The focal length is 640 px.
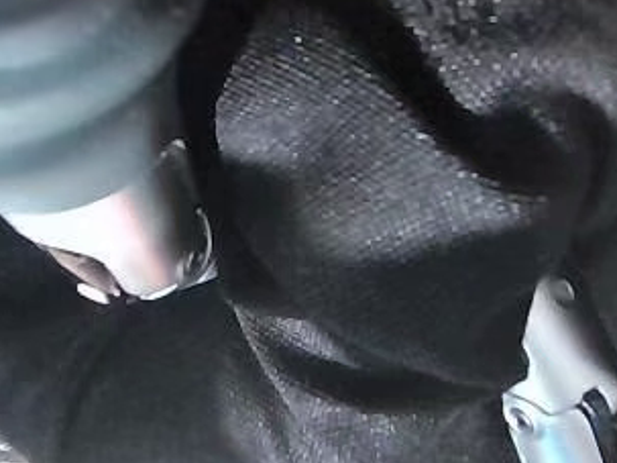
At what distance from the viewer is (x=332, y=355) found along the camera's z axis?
8.8 cm

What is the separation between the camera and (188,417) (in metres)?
0.110

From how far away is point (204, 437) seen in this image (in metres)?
0.108

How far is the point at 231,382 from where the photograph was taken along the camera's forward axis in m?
0.103

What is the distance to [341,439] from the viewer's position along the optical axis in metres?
0.096

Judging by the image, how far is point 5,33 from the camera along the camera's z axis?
0.194 feet

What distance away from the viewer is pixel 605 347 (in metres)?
0.105

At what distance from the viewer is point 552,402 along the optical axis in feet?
0.344
